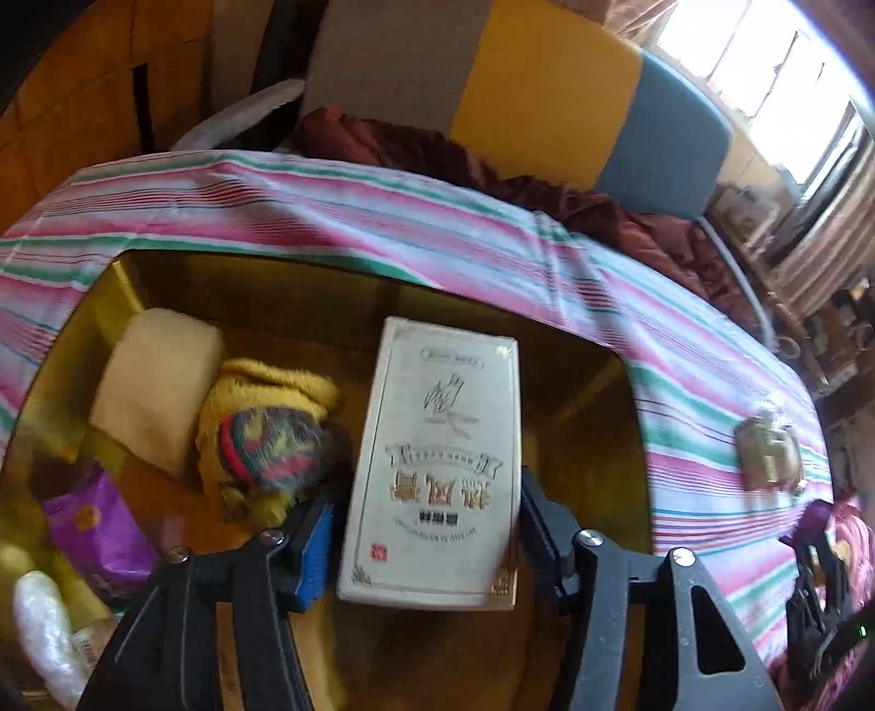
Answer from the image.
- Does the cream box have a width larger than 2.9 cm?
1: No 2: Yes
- 2: Yes
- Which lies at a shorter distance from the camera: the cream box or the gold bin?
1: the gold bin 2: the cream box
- 2: the cream box
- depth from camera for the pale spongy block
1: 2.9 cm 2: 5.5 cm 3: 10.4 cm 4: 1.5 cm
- 3: 10.4 cm
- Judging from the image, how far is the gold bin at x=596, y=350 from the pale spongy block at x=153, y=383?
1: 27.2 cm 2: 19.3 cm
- 2: 19.3 cm
